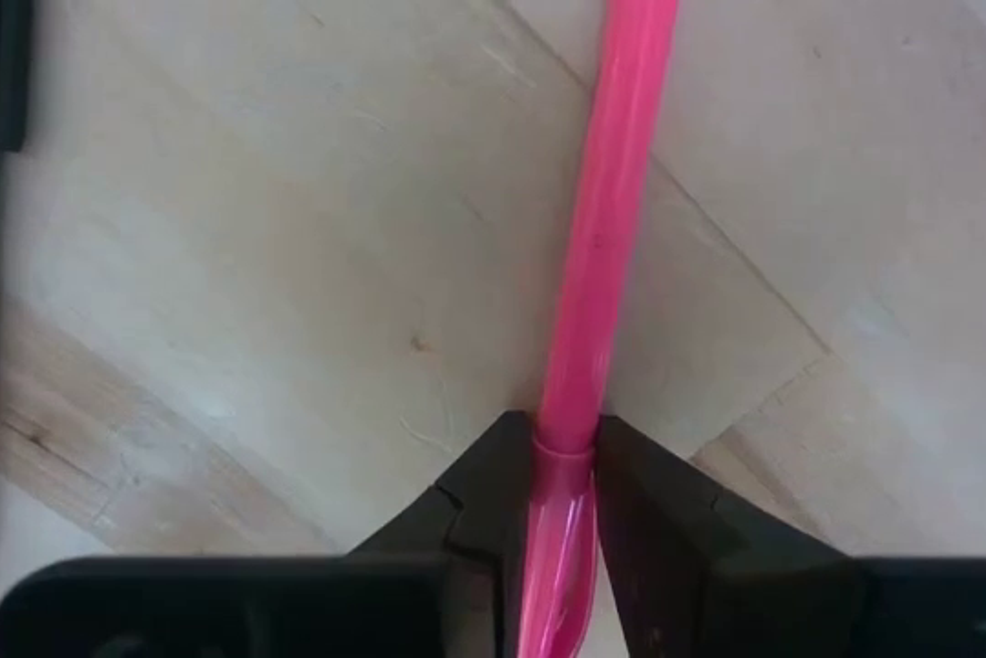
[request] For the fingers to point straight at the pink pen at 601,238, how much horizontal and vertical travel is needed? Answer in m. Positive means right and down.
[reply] (0.004, -0.038)
